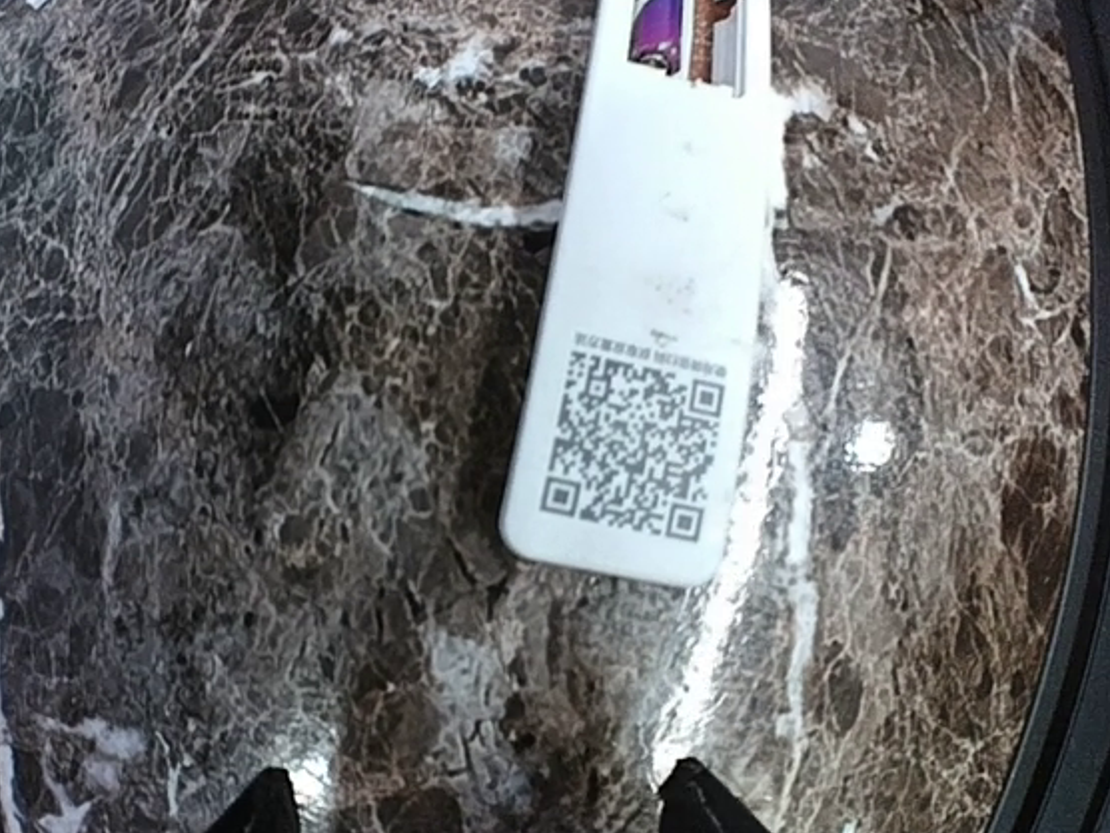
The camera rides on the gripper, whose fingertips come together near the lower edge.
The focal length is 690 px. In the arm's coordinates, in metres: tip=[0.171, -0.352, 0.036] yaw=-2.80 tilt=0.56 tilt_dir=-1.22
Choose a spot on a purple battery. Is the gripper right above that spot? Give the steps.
Purple battery: at (657, 4)
Going straight down, the gripper lands at: (482, 750)
Error right in the picture ≈ 0.039 m
Error up in the picture ≈ 0.141 m
Picture right, in the arm's axes = (cos(yaw), sin(yaw)) = (cos(-2.80), sin(-2.80)) = (-0.942, -0.335)
Picture up, in the arm's axes = (-sin(yaw), cos(yaw)) = (0.335, -0.942)
Move = error right × picture right + error up × picture up = 0.039 × (-0.942, -0.335) + 0.141 × (0.335, -0.942) = (0.010, -0.146) m
New position = tip + move = (0.171, -0.352) + (0.010, -0.146) = (0.181, -0.498) m
Length of the move = √(0.010² + (-0.146)²) = 0.146 m
Lined up (within 0.02 m)? 0.146 ≥ 0.02, so no
